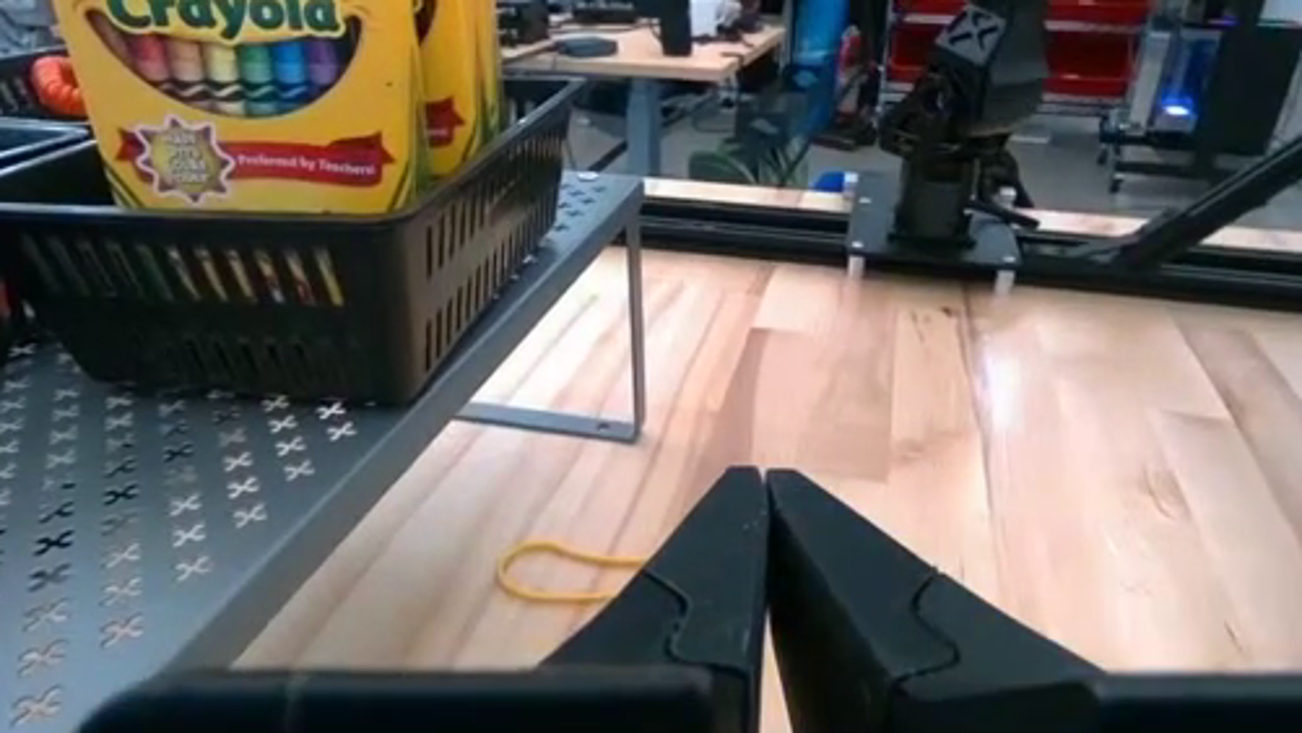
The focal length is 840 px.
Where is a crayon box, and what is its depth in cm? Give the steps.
Location: (242, 55)
Edge pixels: (78, 79), (416, 87)
Span in the image = √((416 - 78)² + (87 - 79)²) = 338 px
Actual span ≈ 7.5 cm
Distance = focal length · actual span / span in the image = 840 · 7.5 / 338 = 18.6 cm
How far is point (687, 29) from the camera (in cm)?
189.1
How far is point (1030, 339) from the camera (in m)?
0.543
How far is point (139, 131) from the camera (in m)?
0.196
